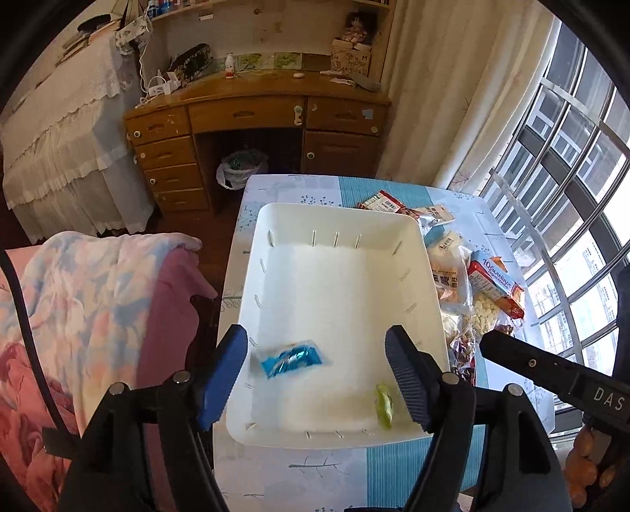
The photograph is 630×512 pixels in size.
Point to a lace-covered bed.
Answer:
(59, 134)

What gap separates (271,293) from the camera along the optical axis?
0.366 m

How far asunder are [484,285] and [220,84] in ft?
4.020

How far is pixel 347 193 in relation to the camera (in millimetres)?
510

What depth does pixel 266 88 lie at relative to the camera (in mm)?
764

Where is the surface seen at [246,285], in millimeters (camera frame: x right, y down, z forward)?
(-77, 21, 278)

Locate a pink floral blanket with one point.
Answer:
(99,284)

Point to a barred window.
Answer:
[571, 177]

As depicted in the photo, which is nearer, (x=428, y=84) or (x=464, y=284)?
(x=464, y=284)

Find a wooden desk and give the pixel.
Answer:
[256,114]

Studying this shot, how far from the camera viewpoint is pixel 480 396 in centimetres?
6.3

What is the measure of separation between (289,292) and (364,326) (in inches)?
4.84

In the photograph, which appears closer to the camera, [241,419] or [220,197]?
[241,419]

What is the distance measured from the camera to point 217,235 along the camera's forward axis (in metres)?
1.222

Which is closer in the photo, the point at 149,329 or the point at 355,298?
the point at 355,298

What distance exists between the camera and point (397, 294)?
0.381 m

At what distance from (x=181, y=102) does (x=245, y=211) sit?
2.416 ft

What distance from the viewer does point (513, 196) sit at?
1.694 ft

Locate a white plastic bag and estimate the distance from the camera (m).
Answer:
(238, 167), 1.237 m

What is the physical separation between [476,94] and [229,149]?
1322mm

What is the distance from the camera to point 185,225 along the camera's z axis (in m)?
1.245

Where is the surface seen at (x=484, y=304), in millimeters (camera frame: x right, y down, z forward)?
(308, 67, 355)
